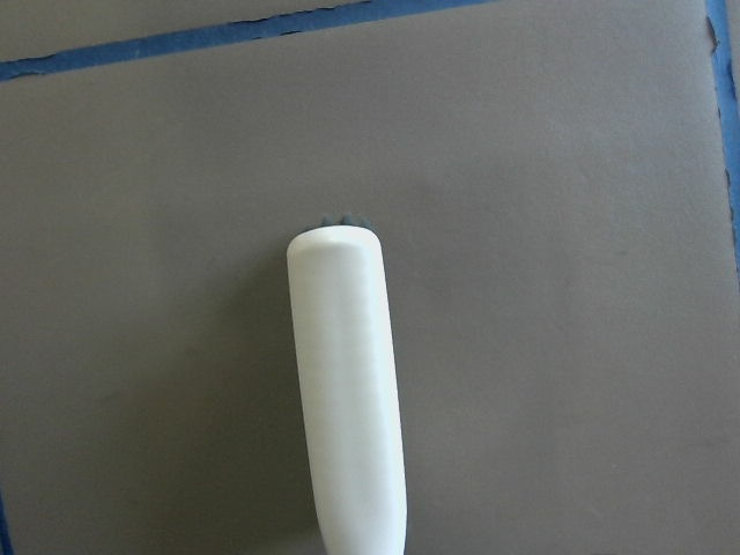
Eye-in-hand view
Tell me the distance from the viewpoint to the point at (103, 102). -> Around 10.6 in.
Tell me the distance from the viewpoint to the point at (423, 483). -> Around 11.1 in.
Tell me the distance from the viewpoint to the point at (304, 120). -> Around 10.7 in.
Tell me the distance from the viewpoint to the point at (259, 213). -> Around 10.8 in.
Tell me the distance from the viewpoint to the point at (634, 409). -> Around 11.1 in.
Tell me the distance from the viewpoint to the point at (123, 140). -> Around 10.7 in.
